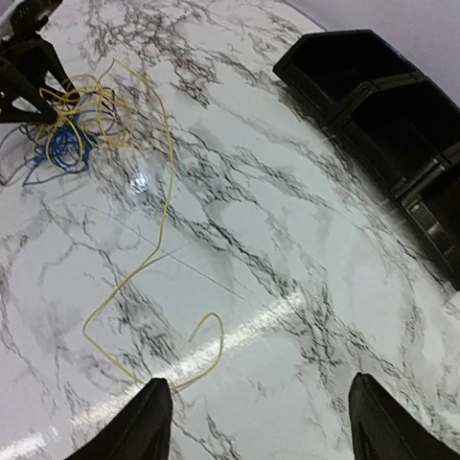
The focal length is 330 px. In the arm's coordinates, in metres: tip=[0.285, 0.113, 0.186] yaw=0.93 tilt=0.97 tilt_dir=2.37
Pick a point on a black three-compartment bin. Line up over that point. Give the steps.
Black three-compartment bin: pixel (459, 192)
Spot straight below the gripper: (220, 394)
Offset right in the image ~ 0.319 m
Offset up in the image ~ 0.235 m
Image right, in the arm's axes = (cos(yaw), sin(yaw)) = (cos(0.93), sin(0.93)) = (0.598, 0.802)
Image up, in the arm's axes = (-sin(yaw), cos(yaw)) = (-0.802, 0.598)
Move = offset right * image right + offset up * image up = 0.319 * (0.598, 0.802) + 0.235 * (-0.802, 0.598) = (0.002, 0.396) m
New position = tip + move = (0.285, 0.113) + (0.002, 0.396) = (0.287, 0.509) m
Length of the move = sqrt(0.002**2 + 0.396**2) = 0.396 m
Lined up already (within 0.02 m)? 0.396 >= 0.02, so no
